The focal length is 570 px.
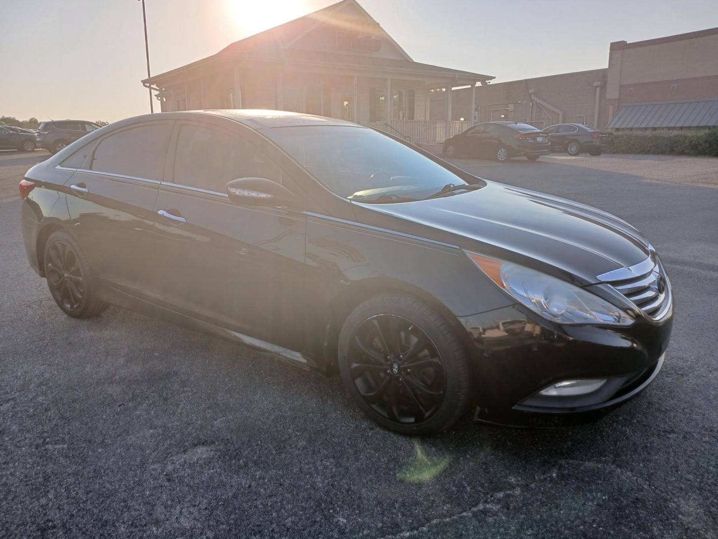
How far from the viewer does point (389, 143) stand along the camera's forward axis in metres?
4.08

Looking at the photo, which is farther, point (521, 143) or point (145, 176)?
point (521, 143)

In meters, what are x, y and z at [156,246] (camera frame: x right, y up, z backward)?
(-1.27, 0.14, -3.55)

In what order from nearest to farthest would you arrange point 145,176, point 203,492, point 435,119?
point 203,492
point 145,176
point 435,119

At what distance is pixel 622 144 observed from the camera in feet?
87.5

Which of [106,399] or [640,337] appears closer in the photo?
[640,337]

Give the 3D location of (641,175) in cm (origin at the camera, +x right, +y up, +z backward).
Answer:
(777, 259, -1558)

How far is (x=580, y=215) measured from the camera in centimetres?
328

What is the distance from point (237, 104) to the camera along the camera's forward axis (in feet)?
71.6

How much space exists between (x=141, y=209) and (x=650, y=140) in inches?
1057

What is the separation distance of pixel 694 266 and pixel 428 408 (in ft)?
14.5

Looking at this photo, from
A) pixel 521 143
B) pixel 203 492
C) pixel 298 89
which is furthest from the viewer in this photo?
pixel 298 89

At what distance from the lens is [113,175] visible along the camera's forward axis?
3949 mm

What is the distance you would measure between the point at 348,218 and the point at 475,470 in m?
1.31

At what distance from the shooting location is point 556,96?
1743 inches

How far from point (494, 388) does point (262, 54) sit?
21.6 metres

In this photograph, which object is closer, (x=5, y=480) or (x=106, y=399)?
(x=5, y=480)

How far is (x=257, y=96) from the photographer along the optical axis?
25392 mm

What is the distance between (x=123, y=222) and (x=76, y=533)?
2.15 m

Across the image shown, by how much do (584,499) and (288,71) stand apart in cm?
2311

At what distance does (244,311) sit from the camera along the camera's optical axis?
3183 millimetres

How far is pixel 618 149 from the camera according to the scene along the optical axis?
1052 inches

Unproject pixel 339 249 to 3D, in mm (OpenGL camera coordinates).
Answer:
(-94, 98, -2779)
